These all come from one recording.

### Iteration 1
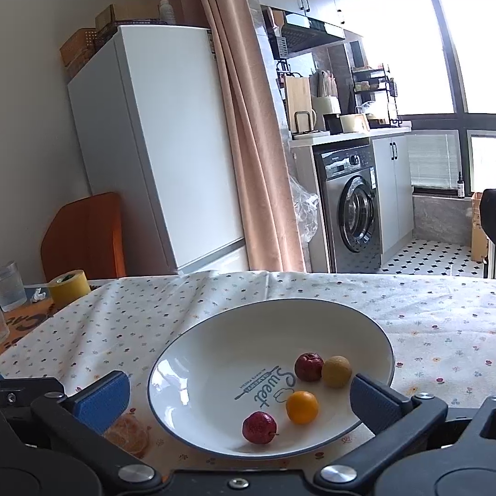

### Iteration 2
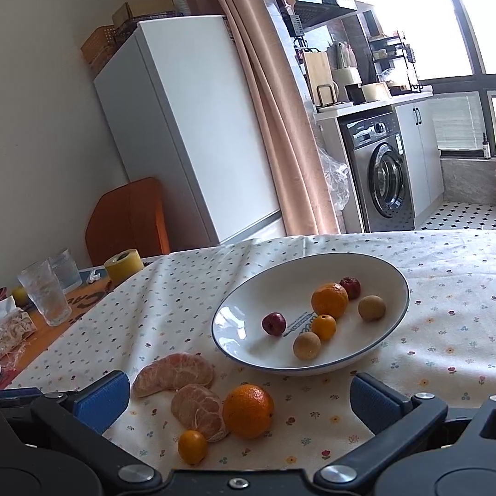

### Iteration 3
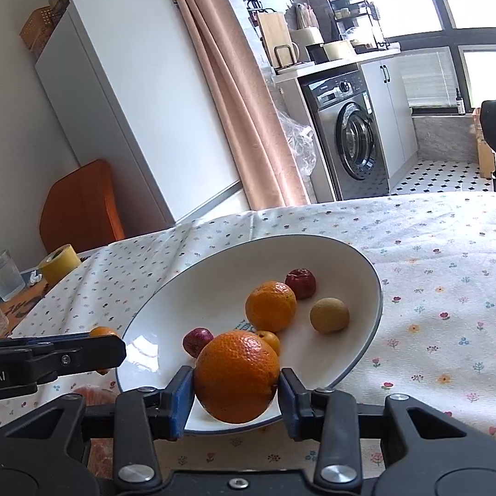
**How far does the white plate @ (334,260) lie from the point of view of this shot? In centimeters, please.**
27.5 centimetres

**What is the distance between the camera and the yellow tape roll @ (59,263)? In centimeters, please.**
57.2 centimetres

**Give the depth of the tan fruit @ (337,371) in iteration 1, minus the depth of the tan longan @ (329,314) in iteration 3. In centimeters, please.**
3.6 centimetres

